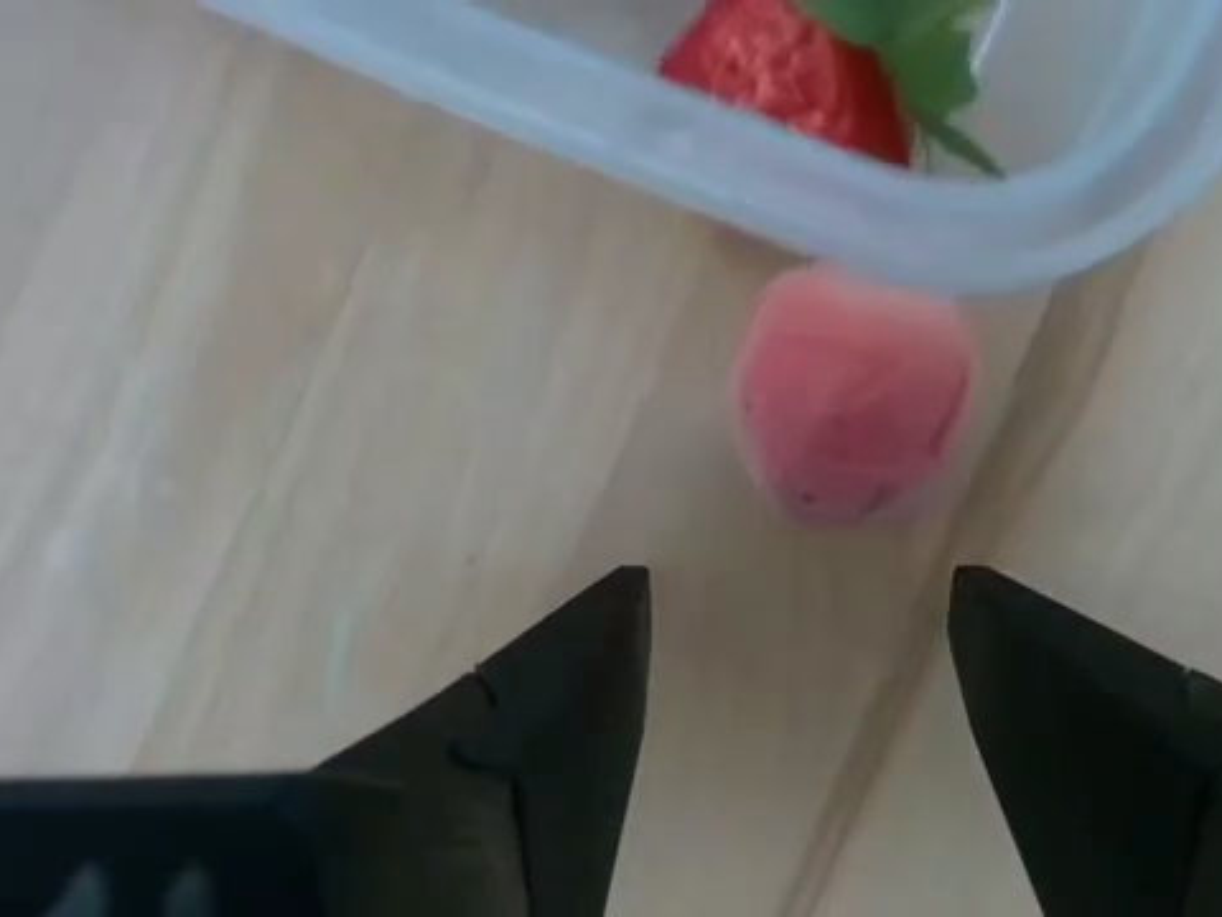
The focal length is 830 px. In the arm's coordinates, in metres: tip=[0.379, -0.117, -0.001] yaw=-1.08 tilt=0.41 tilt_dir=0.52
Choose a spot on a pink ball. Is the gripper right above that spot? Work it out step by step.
Pink ball: at (874, 444)
Where the gripper would land: (805, 606)
Gap right in the picture ≈ 0.005 m
Gap up in the picture ≈ 0.021 m
Picture right, in the arm's axes = (cos(yaw), sin(yaw)) = (cos(-1.08), sin(-1.08)) = (0.471, -0.882)
Picture up, in the arm's axes = (-sin(yaw), cos(yaw)) = (0.882, 0.471)
Move = gap right × picture right + gap up × picture up = 0.005 × (0.471, -0.882) + 0.021 × (0.882, 0.471) = (0.021, 0.005) m
Target = tip + move = (0.379, -0.117) + (0.021, 0.005) = (0.400, -0.112) m
Length of the move = √(0.021² + 0.005²) = 0.022 m
Lined up (within 0.02 m)? 0.022 ≥ 0.02, so no
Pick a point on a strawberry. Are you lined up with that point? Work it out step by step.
Strawberry: at (846, 67)
Where the gripper would land: (805, 606)
Gap right in the picture ≈ 0.003 m
Gap up in the picture ≈ 0.060 m
Picture right, in the arm's axes = (cos(yaw), sin(yaw)) = (cos(-1.08), sin(-1.08)) = (0.471, -0.882)
Picture up, in the arm's axes = (-sin(yaw), cos(yaw)) = (0.882, 0.471)
Move = gap right × picture right + gap up × picture up = 0.003 × (0.471, -0.882) + 0.060 × (0.882, 0.471) = (0.054, 0.026) m
Target = tip + move = (0.379, -0.117) + (0.054, 0.026) = (0.433, -0.091) m
Length of the move = √(0.054² + 0.026²) = 0.060 m
Lined up (within 0.02 m)? 0.060 ≥ 0.02, so no
